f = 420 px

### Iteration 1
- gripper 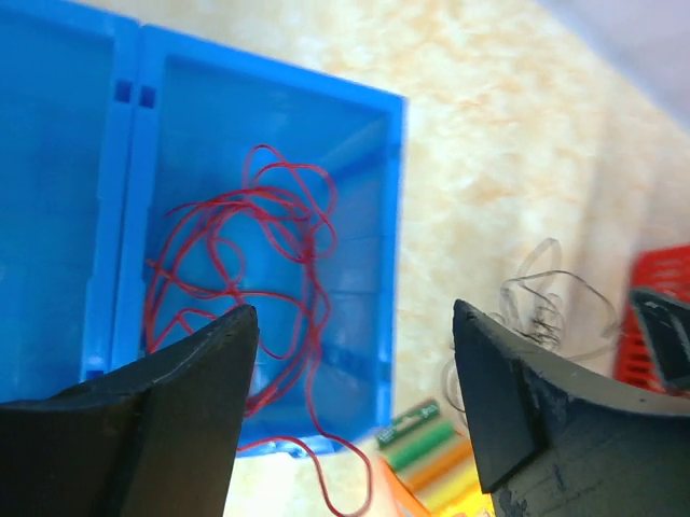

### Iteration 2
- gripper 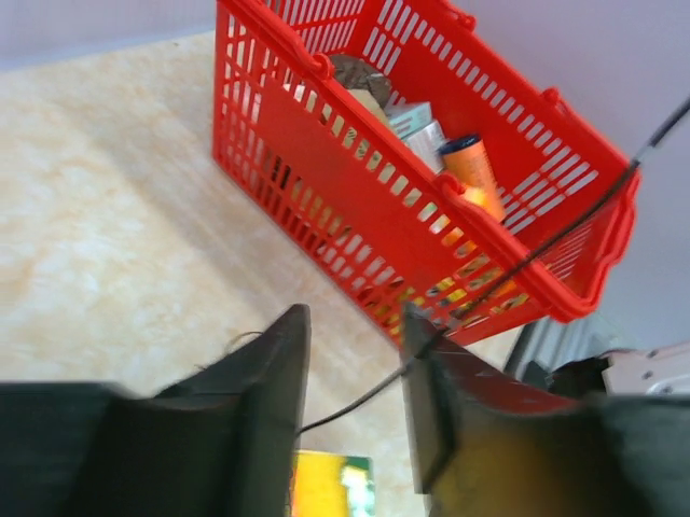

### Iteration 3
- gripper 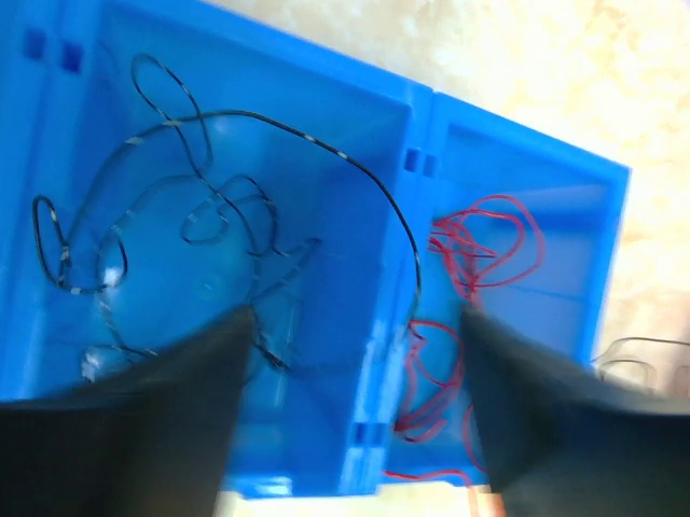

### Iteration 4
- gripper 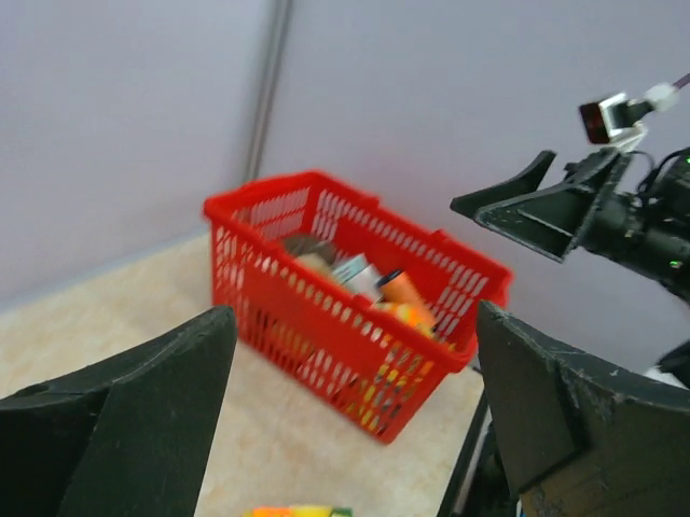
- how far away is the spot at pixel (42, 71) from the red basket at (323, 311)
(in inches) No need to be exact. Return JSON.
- {"estimate_in": 20}
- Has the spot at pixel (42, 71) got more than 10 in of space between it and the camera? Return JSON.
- {"estimate": true}
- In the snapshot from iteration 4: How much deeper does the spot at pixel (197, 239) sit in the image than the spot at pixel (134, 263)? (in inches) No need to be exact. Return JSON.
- {"estimate_in": 5}
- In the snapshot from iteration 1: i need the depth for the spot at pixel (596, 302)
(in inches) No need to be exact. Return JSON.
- {"estimate_in": 20}
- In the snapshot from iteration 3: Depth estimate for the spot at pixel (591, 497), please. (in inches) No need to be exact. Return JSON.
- {"estimate_in": 3}
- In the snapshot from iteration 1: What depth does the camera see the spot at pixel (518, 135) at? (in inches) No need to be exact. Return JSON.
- {"estimate_in": 18}
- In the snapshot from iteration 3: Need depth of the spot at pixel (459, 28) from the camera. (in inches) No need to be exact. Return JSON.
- {"estimate_in": 13}
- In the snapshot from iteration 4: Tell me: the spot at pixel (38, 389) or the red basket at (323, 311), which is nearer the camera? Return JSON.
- {"estimate": "spot at pixel (38, 389)"}
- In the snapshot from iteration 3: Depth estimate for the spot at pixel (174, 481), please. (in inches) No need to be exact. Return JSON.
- {"estimate_in": 4}
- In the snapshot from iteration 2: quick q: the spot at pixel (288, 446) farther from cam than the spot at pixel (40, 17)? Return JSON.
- {"estimate": false}
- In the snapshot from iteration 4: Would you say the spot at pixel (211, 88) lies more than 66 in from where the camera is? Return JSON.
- {"estimate": false}
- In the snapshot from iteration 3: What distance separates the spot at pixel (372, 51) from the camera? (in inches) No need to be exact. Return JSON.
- {"estimate_in": 12}
